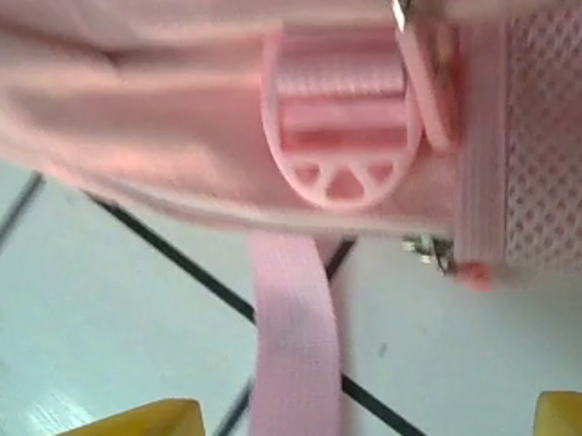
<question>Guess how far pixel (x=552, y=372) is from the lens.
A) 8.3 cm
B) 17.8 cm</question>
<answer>B</answer>
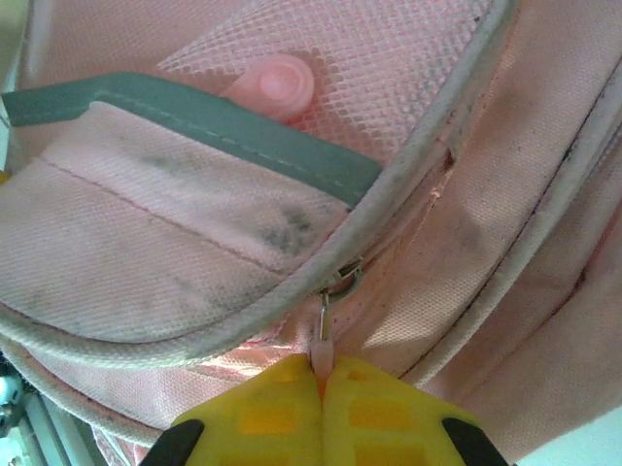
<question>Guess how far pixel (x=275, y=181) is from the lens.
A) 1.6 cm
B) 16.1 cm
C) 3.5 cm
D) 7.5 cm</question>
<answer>D</answer>
